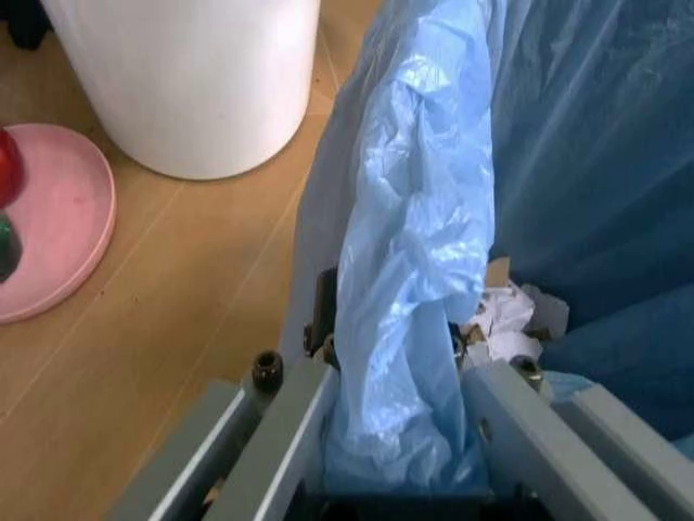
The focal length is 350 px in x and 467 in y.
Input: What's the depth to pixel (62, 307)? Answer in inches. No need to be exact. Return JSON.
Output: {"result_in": 17}
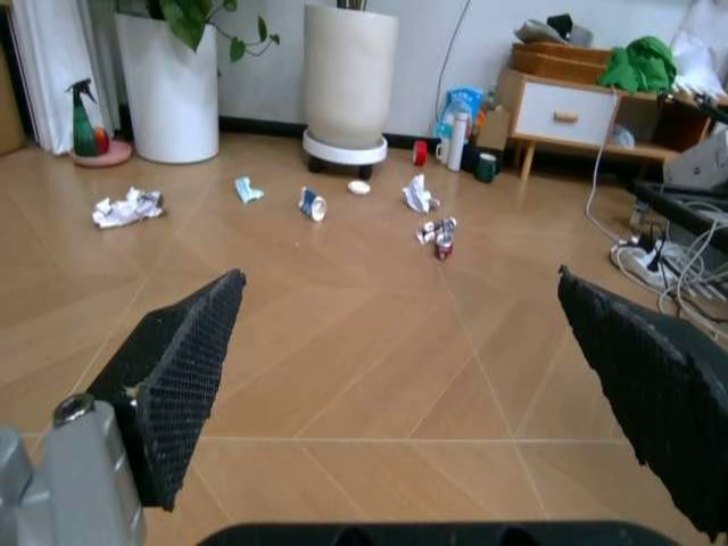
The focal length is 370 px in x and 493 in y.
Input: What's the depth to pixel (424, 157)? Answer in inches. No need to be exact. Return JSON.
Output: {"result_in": 74}
